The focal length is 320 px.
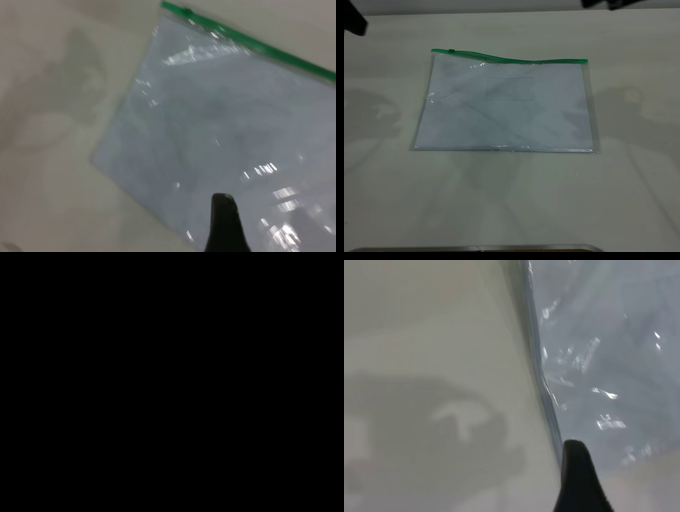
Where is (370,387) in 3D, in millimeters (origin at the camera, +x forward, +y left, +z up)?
(266, 119, 2)

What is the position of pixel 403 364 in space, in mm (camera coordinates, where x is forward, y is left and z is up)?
(275, 96, 22)

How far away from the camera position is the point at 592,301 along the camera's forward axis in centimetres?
33.4

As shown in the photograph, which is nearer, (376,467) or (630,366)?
(376,467)

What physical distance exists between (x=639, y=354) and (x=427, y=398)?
22.6 cm

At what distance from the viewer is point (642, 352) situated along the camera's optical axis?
1.148 ft

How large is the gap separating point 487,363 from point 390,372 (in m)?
0.084

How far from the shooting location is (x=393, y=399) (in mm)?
271

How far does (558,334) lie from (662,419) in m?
0.151

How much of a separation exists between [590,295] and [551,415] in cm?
13.1

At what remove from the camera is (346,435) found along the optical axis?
10.18 inches

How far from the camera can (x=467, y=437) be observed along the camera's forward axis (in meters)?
0.289

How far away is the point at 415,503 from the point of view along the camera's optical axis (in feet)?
0.893

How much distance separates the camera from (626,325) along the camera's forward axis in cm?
34.6

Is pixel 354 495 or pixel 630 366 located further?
pixel 630 366

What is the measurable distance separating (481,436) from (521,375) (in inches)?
2.74

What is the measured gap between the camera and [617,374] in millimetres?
339

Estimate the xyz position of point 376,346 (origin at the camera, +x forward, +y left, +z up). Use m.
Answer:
(0.269, 0.115, 0.036)

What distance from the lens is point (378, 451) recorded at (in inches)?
10.44

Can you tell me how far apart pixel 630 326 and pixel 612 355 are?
0.040 metres
